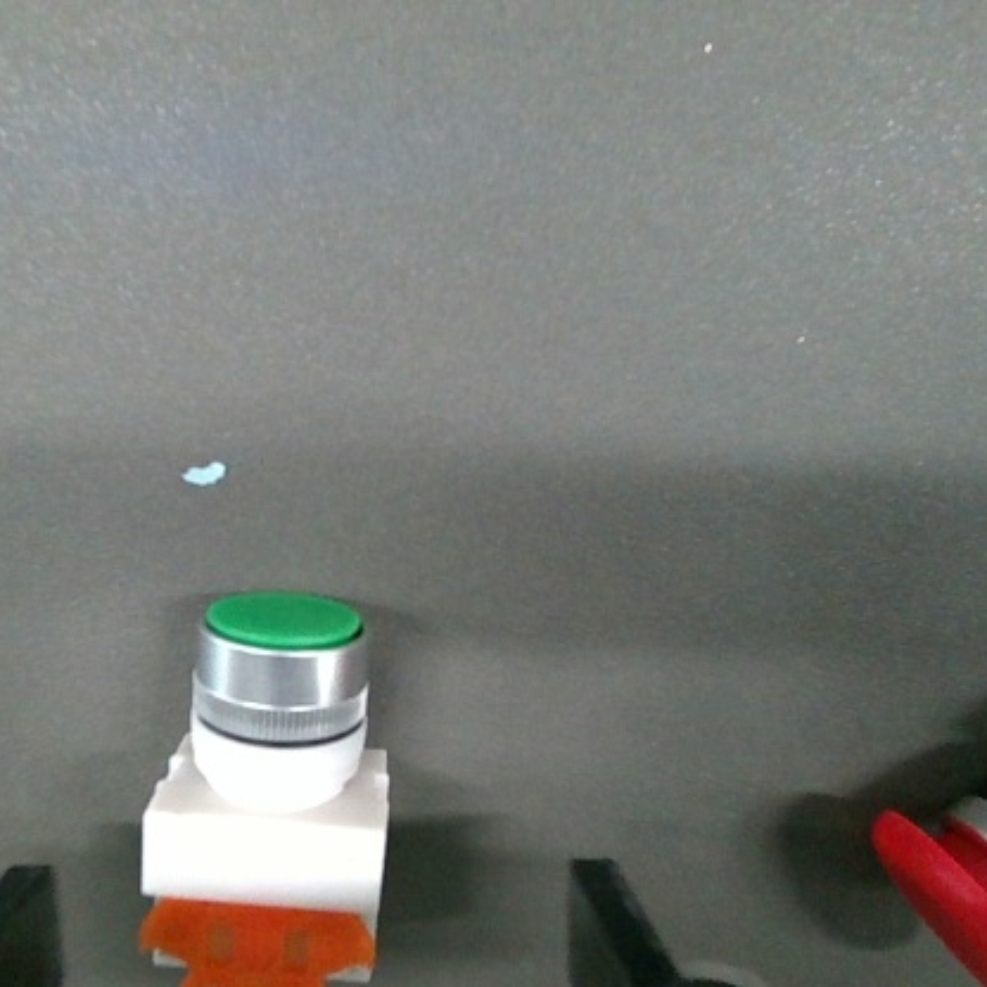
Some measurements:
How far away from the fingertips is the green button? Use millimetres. 58
